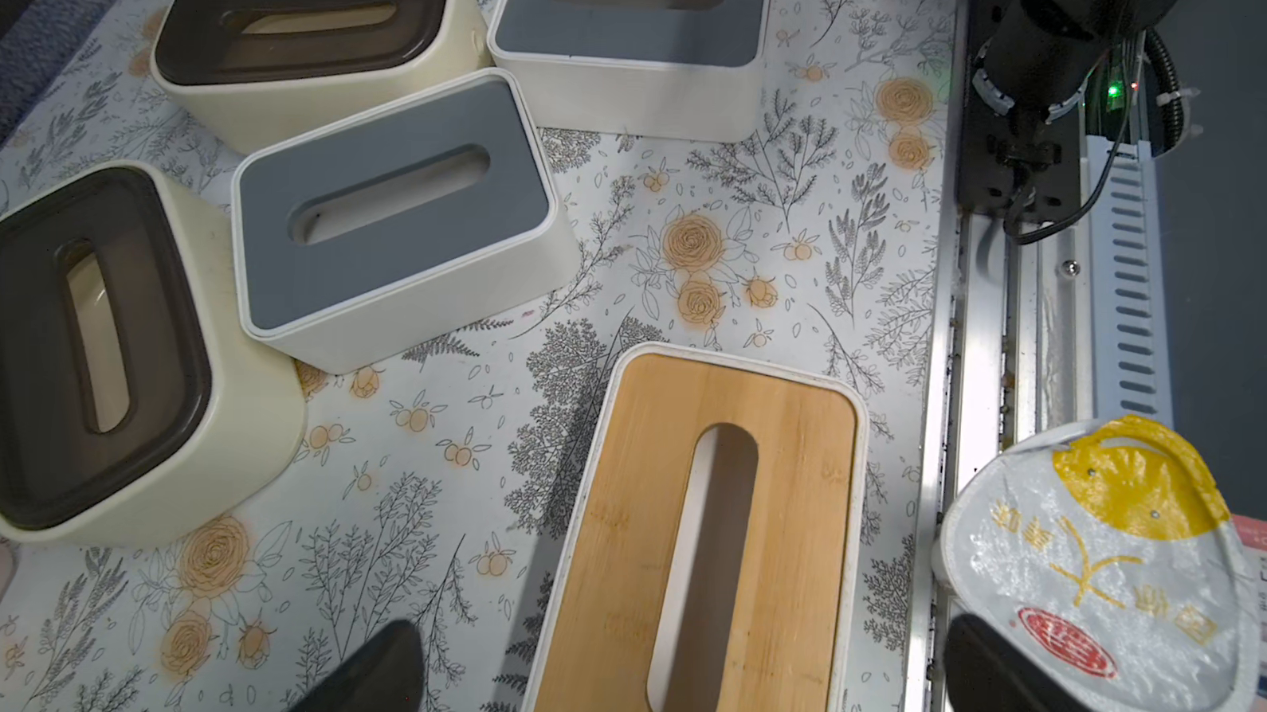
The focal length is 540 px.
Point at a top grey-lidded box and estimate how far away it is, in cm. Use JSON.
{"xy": [628, 29], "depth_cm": 33.9}
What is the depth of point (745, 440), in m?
0.251
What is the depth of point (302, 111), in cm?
34.7
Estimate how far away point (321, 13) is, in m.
0.351
